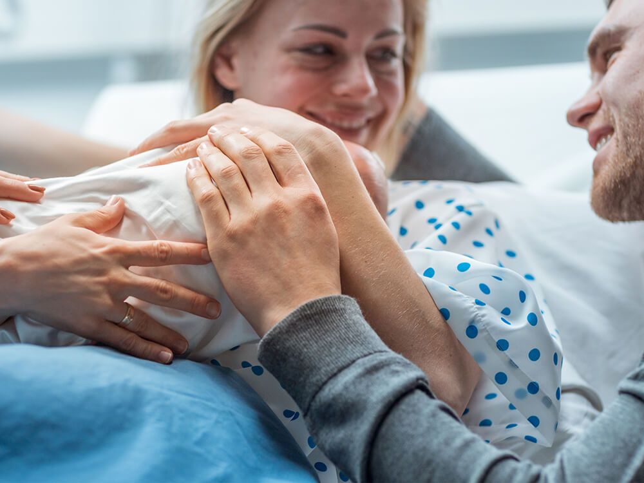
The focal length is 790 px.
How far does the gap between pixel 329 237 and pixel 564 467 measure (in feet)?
1.08

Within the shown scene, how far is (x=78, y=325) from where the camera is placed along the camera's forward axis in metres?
0.82

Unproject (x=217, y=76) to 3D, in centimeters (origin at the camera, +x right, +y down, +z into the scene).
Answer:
(-20, -31, 150)

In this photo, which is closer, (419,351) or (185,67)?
(419,351)

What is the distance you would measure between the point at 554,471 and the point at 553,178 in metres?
1.37

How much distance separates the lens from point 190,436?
71 cm

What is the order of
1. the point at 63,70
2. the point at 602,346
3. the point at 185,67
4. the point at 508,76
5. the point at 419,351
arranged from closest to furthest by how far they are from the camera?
1. the point at 419,351
2. the point at 602,346
3. the point at 185,67
4. the point at 508,76
5. the point at 63,70

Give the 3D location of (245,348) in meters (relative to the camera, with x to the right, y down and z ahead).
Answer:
(-0.09, 0.12, 0.91)

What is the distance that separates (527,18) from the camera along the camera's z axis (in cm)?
279

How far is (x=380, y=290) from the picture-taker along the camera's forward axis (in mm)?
892

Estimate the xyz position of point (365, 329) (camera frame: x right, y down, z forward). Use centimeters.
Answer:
(4, 8, 75)

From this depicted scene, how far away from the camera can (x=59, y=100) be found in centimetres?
311

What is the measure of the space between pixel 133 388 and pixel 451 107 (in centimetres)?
161

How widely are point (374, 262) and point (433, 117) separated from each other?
960mm

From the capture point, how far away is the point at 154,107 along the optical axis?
7.14 feet

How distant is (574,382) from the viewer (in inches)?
46.8

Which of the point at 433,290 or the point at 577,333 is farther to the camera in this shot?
the point at 577,333

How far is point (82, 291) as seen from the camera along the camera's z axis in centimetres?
81

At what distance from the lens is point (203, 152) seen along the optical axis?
92cm

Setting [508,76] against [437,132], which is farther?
[508,76]

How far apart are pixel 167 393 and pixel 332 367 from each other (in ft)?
0.52

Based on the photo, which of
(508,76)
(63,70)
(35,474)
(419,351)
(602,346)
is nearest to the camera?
(35,474)

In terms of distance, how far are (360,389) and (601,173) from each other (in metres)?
0.60
